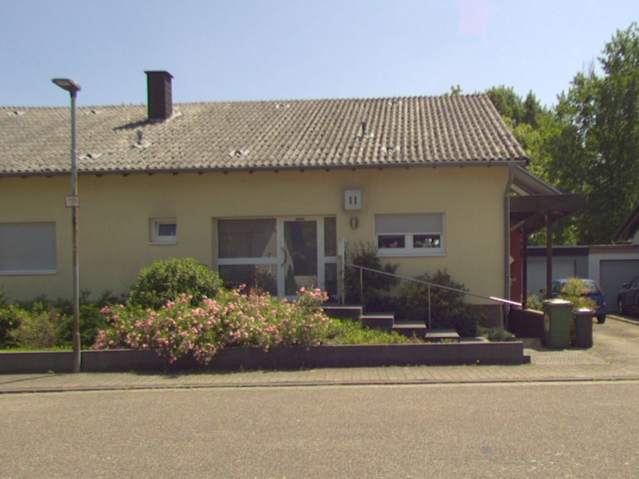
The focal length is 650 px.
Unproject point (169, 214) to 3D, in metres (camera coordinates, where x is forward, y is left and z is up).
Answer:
(15.67, 3.48, 0.54)

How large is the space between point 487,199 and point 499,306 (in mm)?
2417

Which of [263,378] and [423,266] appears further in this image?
[423,266]

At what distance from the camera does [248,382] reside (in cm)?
976

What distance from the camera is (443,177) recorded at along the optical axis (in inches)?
584

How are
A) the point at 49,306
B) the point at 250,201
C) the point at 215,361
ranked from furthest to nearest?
the point at 250,201 > the point at 49,306 > the point at 215,361

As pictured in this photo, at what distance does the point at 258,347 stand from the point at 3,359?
426 centimetres

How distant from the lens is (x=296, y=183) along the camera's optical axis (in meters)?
15.3

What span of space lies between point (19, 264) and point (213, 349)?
769 cm

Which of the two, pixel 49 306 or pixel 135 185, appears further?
pixel 135 185

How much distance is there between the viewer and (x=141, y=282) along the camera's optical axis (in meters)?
15.7

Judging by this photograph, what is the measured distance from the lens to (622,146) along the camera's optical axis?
43276 millimetres

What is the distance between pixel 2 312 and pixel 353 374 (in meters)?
7.79

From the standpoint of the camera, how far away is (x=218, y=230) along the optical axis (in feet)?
52.4

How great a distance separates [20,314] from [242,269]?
15.8 ft

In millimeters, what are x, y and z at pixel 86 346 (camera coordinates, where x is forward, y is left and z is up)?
(12449, 4327, -1963)

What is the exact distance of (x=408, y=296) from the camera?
577 inches

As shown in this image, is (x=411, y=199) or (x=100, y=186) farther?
(x=100, y=186)

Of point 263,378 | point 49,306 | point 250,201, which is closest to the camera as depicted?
point 263,378

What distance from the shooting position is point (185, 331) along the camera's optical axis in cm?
1077

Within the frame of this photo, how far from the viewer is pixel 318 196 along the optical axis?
15209mm

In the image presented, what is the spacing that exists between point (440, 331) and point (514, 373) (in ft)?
8.22

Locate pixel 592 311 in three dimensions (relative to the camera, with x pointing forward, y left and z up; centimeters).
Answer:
(1372, -602, -153)
